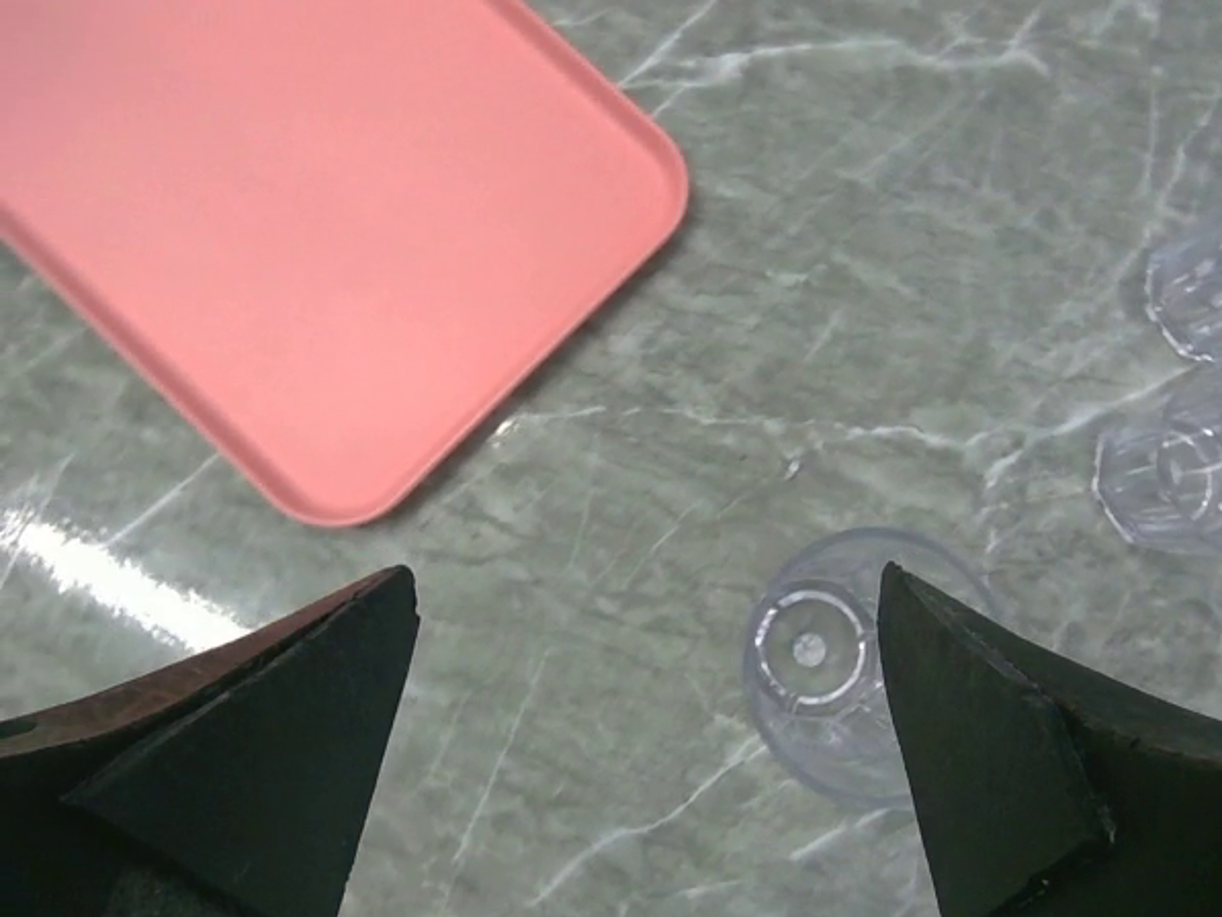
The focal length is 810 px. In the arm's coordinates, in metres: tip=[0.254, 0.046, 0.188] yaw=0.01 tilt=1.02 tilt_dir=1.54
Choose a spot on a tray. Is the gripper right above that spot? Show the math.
Tray: at (334, 215)
Spot straight below the gripper: (633, 597)
Gap right in the image ≈ -0.126 m
Gap up in the image ≈ 0.158 m
Image right, in the arm's axes = (cos(yaw), sin(yaw)) = (cos(0.01), sin(0.01)) = (1.000, 0.010)
Image up, in the arm's axes = (-sin(yaw), cos(yaw)) = (-0.010, 1.000)
Move = gap right × image right + gap up × image up = -0.126 × (1.000, 0.010) + 0.158 × (-0.010, 1.000) = (-0.128, 0.157) m
Target = tip + move = (0.254, 0.046) + (-0.128, 0.157) = (0.126, 0.203) m
Length of the move = √((-0.128)² + 0.157²) = 0.203 m
Lined up (within 0.02 m)? 0.203 ≥ 0.02, so no
